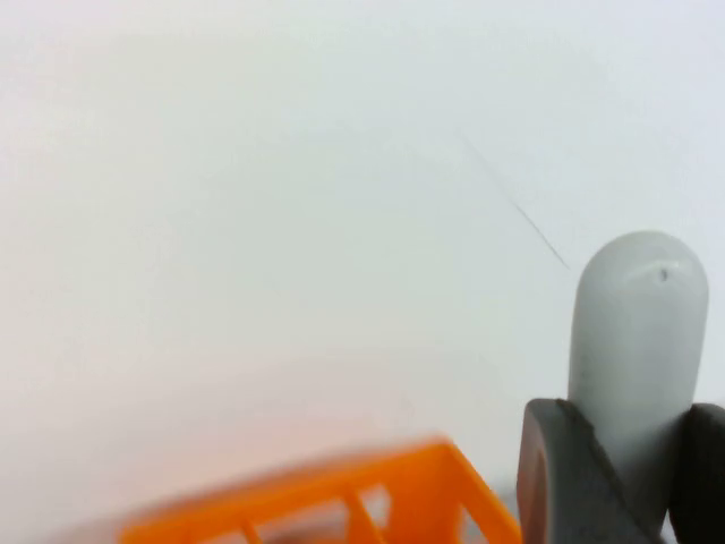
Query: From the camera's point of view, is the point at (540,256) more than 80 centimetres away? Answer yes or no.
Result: no
